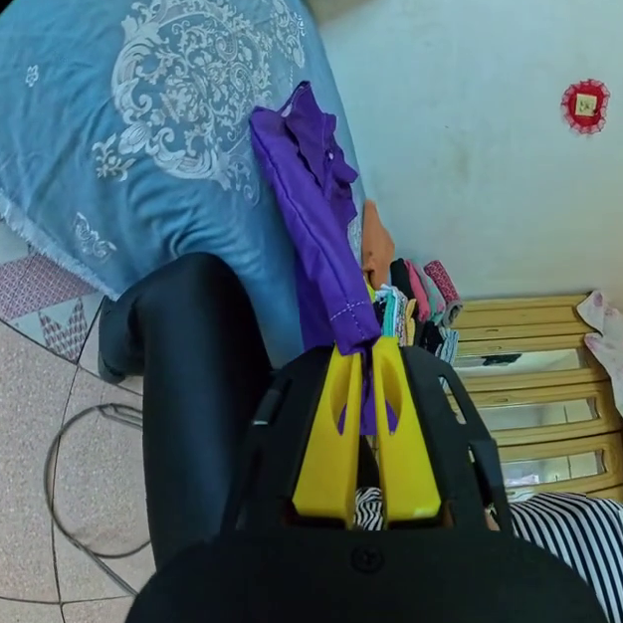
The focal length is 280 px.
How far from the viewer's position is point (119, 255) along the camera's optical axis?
0.44m

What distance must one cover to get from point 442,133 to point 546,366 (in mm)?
1976

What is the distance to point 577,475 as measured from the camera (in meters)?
1.23

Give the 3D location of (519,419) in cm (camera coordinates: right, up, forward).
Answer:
(158.8, -81.1, 165.7)

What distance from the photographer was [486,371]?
6.427ft

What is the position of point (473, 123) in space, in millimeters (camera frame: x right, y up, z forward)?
(751, 984, 1095)

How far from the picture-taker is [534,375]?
5.653ft

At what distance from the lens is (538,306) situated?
1.97m

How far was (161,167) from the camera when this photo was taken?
0.33 meters

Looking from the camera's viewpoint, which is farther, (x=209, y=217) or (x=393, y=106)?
(x=393, y=106)

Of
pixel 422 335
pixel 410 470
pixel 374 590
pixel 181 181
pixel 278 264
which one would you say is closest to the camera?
pixel 374 590

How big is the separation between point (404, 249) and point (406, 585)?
2.11 meters

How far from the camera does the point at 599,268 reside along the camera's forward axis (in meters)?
1.51

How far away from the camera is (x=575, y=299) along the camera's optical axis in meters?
1.82

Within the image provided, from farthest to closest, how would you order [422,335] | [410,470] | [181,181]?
1. [422,335]
2. [181,181]
3. [410,470]

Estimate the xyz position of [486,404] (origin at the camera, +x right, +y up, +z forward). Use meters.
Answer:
(1.330, -0.698, 1.787)

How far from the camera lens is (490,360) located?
196.6 cm

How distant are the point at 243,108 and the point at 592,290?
297.1cm

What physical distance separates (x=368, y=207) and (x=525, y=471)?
7.157 ft

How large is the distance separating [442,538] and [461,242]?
2.10 meters

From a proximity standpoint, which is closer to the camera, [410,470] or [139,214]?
[410,470]

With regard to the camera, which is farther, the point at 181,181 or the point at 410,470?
the point at 181,181

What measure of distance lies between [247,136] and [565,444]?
101.44 inches
